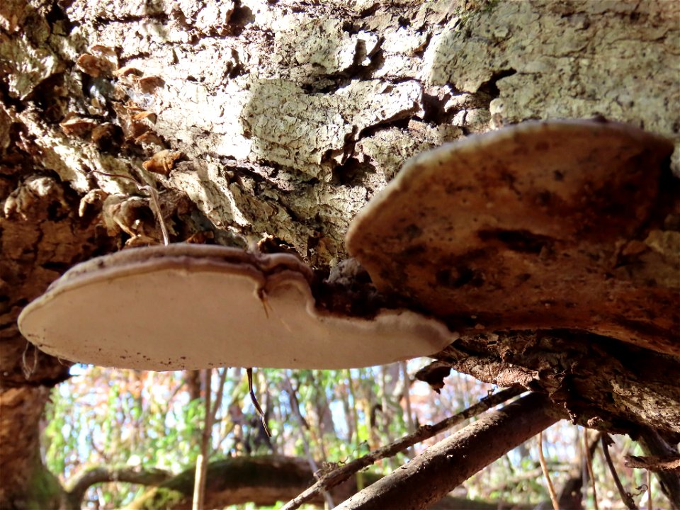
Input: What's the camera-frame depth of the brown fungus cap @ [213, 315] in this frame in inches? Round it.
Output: 13
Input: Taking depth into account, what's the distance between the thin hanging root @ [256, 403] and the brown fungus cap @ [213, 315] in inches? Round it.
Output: 5
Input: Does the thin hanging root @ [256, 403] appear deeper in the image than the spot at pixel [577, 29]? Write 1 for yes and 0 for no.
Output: 1
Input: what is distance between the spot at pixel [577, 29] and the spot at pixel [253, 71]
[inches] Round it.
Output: 7
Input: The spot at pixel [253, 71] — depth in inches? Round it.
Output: 17
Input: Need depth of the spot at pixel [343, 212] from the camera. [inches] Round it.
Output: 16
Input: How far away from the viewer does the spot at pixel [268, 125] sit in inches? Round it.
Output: 17
